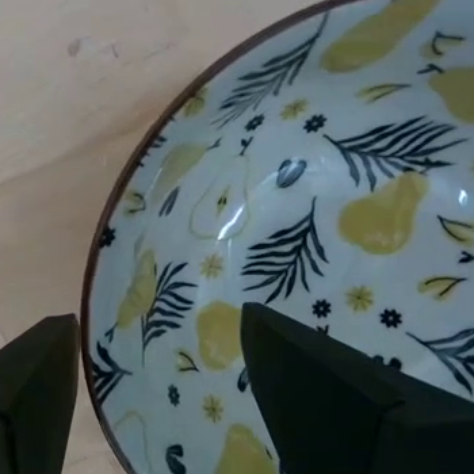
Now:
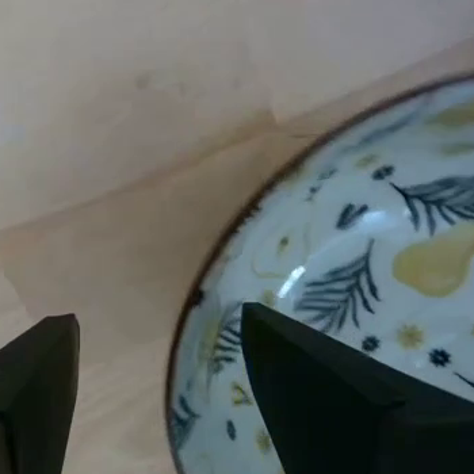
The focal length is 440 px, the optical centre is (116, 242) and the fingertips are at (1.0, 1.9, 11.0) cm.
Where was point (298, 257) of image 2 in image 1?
[238, 218]
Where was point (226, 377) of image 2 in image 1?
[169, 342]
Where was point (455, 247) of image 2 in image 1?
[397, 200]
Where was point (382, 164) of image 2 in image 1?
[312, 114]
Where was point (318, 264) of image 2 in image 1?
[261, 225]
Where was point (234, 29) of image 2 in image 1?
out of view
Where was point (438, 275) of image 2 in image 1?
[383, 231]
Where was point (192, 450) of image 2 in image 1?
[119, 406]
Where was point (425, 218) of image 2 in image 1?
[364, 172]
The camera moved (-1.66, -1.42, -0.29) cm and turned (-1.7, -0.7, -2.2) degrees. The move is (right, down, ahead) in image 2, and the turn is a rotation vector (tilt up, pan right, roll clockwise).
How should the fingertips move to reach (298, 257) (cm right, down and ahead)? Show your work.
Same point in image 1: (238, 218)
Lens distortion: small
With the camera's turn undone = (238, 218) rotated by (1.7, 0.7, 2.2) degrees = (245, 210)
Disparity in x = 245 − 298 = -53 px
Pixels from centre = 245 − 116 = 129 px
Depth = (focal length × move right − pixels from centre × move ahead) ÷ disparity = (440 × (-1.66) − 129 × (-0.29)) ÷ (-53) = (-730.4 − (-37.41)) ÷ (-53) = -692.99 ÷ (-53) = 13.1 cm
Right of the camera = (x − centre x) × depth ÷ focal length = (298 − 116) × 13.1 ÷ 440 = 5.4 cm
Down from the camera = (y − centre y) × depth ÷ focal length = (257 − 242) × 13.1 ÷ 440 = 0.4 cm
From the fingertips = (right, down, depth) − fingertips = (5.4, 0.4, 13.1) − (1.0, 1.9, 11.0) = (4.4, -1.5, 2.1) cm
Between the fingers? no
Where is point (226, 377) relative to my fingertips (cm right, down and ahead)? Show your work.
Same point in image 1: (169, 342)
Lens distortion: small
With the camera's turn undone = (169, 342) rotated by (1.7, 0.7, 2.2) degrees = (170, 331)
Disparity in x = 170 − 226 = -56 px
Pixels from centre = 170 − 116 = 54 px
Depth = (focal length × move right − pixels from centre × move ahead) ÷ disparity = (440 × (-1.66) − 54 × (-0.29)) ÷ (-56) = (-730.4 − (-15.66)) ÷ (-56) = -714.74 ÷ (-56) = 12.8 cm
Right of the camera = (x − centre x) × depth ÷ focal length = (226 − 116) × 12.8 ÷ 440 = 3.2 cm
Down from the camera = (y − centre y) × depth ÷ focal length = (377 − 242) × 12.8 ÷ 440 = 3.9 cm
From the fingertips = (right, down, depth) − fingertips = (3.2, 3.9, 12.8) − (1.0, 1.9, 11.0) = (2.2, 2.0, 1.8) cm
Between the fingers? no
